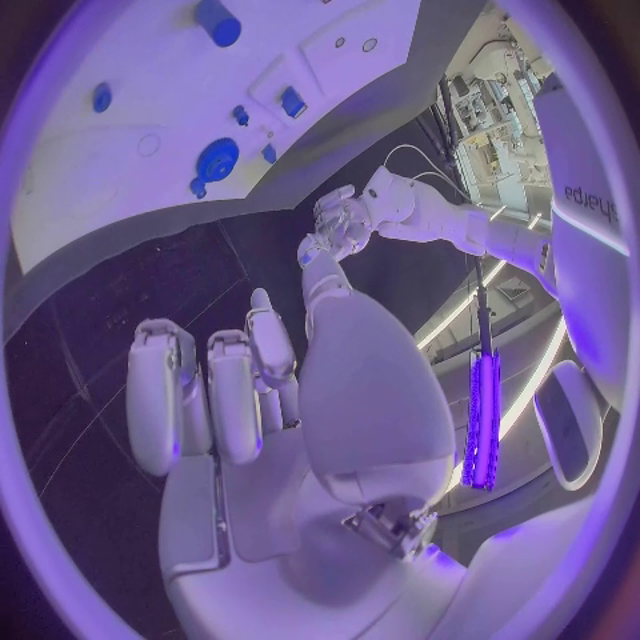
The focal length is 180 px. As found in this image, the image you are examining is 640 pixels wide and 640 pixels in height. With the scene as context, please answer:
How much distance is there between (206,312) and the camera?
67.8 cm

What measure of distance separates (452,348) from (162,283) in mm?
3647

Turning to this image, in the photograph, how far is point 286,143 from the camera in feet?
0.876

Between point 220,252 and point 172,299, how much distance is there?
29.0 centimetres

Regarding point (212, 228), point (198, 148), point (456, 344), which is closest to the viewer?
point (198, 148)

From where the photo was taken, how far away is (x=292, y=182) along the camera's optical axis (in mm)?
463

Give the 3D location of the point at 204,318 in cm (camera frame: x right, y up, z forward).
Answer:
(-45.3, 0.6, 66.8)

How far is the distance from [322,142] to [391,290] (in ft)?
3.089

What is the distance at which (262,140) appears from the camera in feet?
0.723

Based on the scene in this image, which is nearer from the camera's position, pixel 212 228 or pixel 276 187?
pixel 276 187

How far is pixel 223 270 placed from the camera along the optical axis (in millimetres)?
770

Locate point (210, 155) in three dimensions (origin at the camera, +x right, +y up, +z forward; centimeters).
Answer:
(-12.5, 15.9, 16.1)

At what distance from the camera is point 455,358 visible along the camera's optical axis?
245.6cm

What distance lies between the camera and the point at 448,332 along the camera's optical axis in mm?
2513

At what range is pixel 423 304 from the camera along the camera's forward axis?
3.996ft

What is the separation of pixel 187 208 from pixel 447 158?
2.874 ft

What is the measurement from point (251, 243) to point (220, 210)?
53.2cm

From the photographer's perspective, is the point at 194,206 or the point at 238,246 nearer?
the point at 194,206

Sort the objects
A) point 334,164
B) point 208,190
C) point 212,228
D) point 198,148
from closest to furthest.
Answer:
point 198,148, point 208,190, point 334,164, point 212,228

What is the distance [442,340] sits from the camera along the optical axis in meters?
2.578

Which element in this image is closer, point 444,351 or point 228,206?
point 228,206

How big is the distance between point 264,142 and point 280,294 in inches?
25.66

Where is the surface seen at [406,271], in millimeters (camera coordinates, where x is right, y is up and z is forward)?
(621, 261, 1105)
